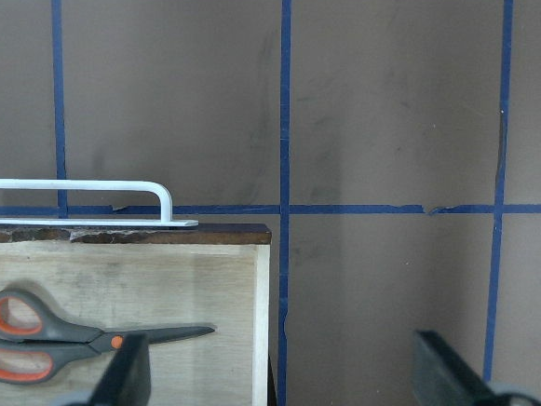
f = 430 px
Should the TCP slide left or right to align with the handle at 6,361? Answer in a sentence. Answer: With the gripper as reference, the handle at 6,361 sits to the left.
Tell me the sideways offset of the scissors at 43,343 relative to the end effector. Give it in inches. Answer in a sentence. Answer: Compared with the fingertips, the scissors at 43,343 sits off to the side by 7.2 in left.
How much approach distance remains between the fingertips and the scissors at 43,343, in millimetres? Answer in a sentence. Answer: Ignoring sideways offset, the scissors at 43,343 is ahead of the fingertips along the approach axis by 194 mm.
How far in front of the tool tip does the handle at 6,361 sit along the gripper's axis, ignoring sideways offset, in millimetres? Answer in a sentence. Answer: In the gripper's forward direction, the gap from the tips to the handle at 6,361 measures 194 mm.
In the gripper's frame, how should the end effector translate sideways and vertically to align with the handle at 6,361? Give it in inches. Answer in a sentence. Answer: Aligning the claw with the handle at 6,361 in the tool frame takes 8.5 in left and 4.4 in down.
